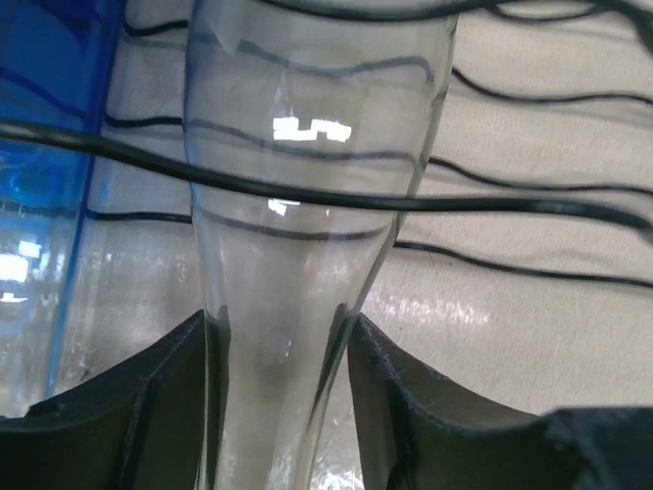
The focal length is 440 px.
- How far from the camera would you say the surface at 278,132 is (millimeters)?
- Approximately 186 millimeters.
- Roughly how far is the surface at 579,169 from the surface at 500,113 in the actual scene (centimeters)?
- Approximately 4.5 centimeters.
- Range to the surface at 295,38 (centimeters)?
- Approximately 19.0 centimeters.
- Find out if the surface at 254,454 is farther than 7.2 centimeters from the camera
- Yes.
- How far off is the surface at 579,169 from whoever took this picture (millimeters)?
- Approximately 208 millimeters.
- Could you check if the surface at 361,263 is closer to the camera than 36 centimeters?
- Yes.
